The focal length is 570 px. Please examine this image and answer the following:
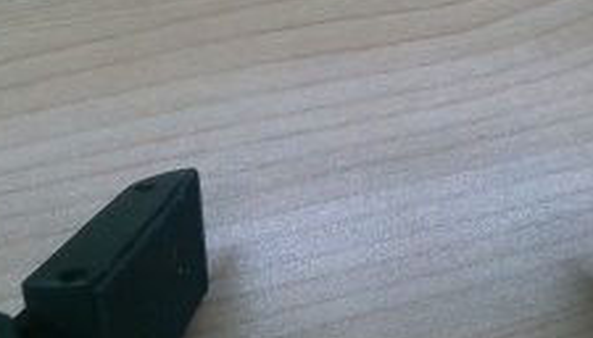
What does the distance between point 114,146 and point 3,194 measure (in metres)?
0.023

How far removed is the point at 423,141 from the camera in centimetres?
11.9

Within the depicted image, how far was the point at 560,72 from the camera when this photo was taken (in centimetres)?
12.5

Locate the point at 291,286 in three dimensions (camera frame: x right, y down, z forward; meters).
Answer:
(-0.001, 0.022, 0.106)

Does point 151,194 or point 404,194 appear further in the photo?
point 404,194

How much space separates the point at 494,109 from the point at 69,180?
9.0cm

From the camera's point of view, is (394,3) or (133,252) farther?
(394,3)

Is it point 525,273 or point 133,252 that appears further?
point 525,273

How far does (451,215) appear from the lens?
0.111 m

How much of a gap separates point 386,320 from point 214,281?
3.3 centimetres

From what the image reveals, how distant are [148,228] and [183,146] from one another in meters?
0.053

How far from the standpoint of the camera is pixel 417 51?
131mm

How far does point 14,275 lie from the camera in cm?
11.2

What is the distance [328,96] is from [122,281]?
73 mm

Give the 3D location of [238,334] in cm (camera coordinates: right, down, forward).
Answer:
(-1.0, 2.9, 10.3)

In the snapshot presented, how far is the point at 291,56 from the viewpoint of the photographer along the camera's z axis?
13.2 cm

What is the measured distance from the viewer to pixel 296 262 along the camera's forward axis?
0.109m

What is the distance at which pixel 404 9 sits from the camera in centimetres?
13.7

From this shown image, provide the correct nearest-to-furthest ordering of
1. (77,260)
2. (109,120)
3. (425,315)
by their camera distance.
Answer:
(77,260) < (425,315) < (109,120)

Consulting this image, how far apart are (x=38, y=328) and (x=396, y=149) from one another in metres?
0.077

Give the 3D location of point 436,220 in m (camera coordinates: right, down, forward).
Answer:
(0.028, 0.010, 0.110)

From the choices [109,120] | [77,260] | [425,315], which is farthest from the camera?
[109,120]

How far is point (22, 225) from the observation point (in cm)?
11.6
